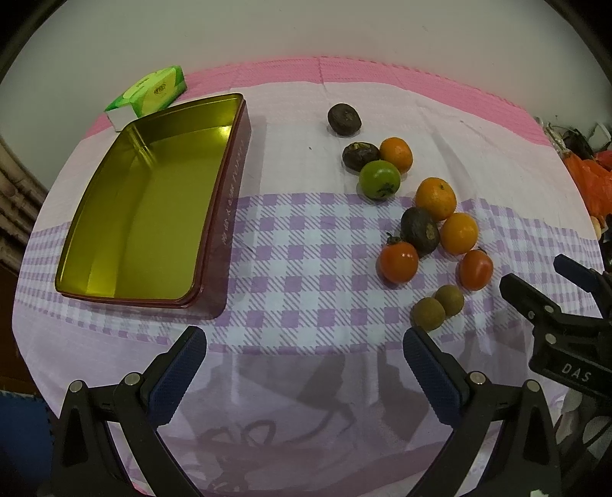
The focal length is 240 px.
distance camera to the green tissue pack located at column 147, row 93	24.2 cm
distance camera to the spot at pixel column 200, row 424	13.2 cm
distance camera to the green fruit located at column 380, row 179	17.8 cm
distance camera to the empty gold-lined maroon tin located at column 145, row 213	20.2 cm
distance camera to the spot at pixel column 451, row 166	21.9 cm
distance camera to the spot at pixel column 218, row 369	14.9 cm
